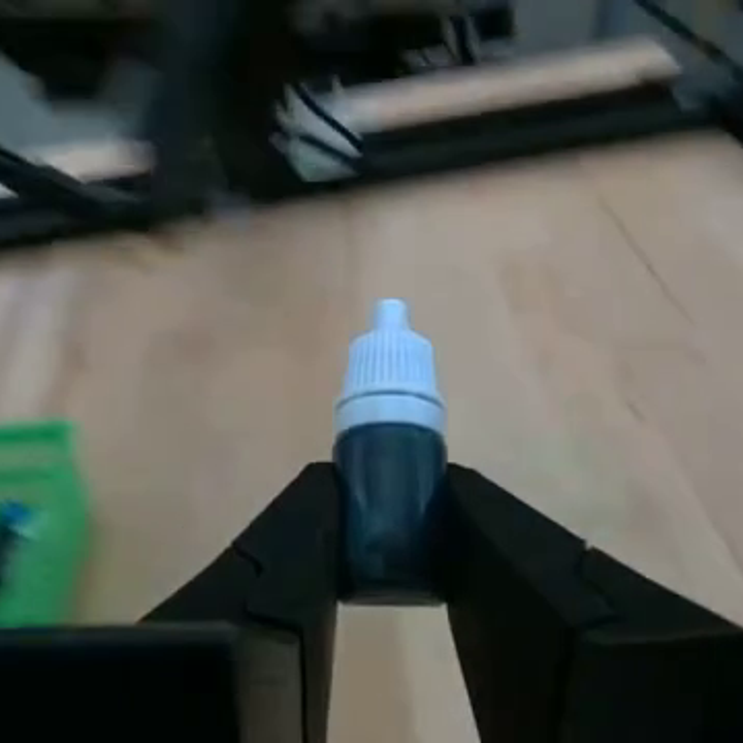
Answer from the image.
In a straight line, how far is the white cap at (391,393) from the fingertips?
-> 17 mm.
